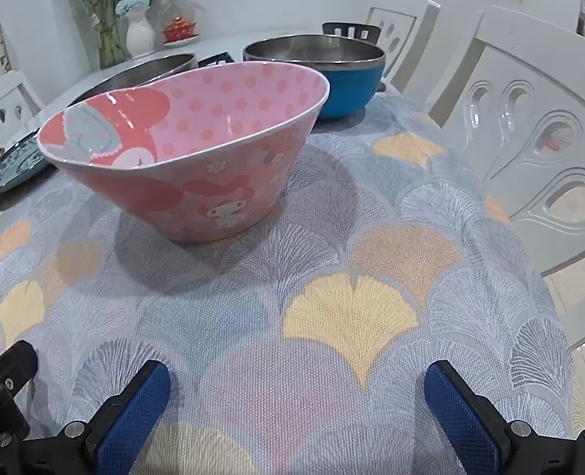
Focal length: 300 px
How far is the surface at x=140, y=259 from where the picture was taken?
12.2 cm

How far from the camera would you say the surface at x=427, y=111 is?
23.7 cm

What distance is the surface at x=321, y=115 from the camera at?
19.4 cm

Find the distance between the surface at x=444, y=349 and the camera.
8.9 cm

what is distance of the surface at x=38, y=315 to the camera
10.2 cm

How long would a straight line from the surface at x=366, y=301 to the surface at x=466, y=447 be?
6.1 cm

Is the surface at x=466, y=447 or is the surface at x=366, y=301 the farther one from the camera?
The surface at x=366, y=301

